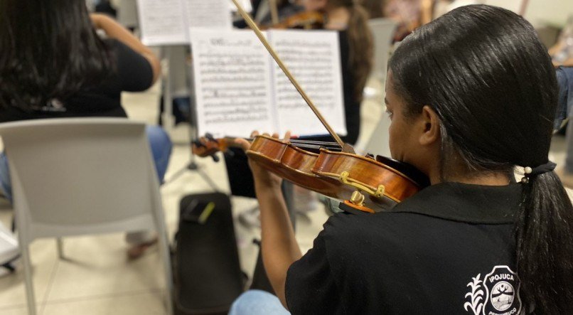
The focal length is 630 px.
The printed musical notation near <264, 84> lies at roughly 1.78 metres from the camera.
The longest visible dimension of the printed musical notation near <264, 84> is 0.41 metres.
Measured from the camera, the violin near <329, 171> is 1.24 metres away.
